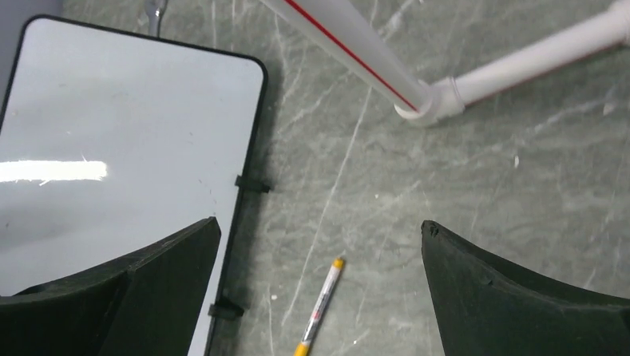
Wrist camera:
need distance the surface at (88, 41) to the surface at (81, 325)
(Unit: cm) Reply in plain English.
=> That's roughly 45.9 centimeters.
Give me the depth of the surface at (541, 181). (Unit: cm) Reply in plain English.
=> 27.4 centimeters.
How much distance separates the camera from the surface at (488, 259) in cm? Reply in plain English.
=> 9.6 centimeters from the camera.
What's the range from the camera to the surface at (242, 109) in cm? Reply in plain English.
=> Estimated at 41.3 centimeters.
Find the distance between the surface at (81, 325) and the camera. (Unit: cm) Reply in plain English.
=> It's about 7.2 centimeters away.
quick q: the surface at (88, 41) farther from cam than the surface at (417, 318)? Write 1 for yes and 0 for no.
=> 1
How far from the camera would you say the surface at (602, 49) is in cm? Reply in plain English.
=> About 26.0 centimeters.
